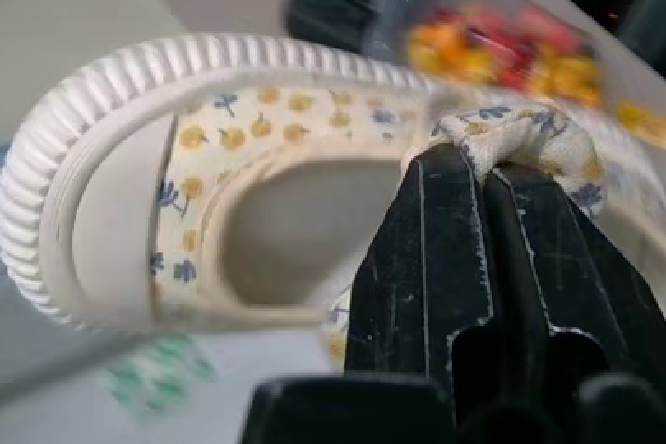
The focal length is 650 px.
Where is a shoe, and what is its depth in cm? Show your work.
Pixel: (201, 180)
Edges: (224, 35), (224, 328)
Apparent span = 328 - 35 = 293 px
Actual span ≈ 5.9 cm
Depth = focal length · actual span / apparent span = 650 · 5.9 / 293 = 13.1 cm
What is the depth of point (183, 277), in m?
0.12
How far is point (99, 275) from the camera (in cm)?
12.6
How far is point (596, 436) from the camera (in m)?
0.06
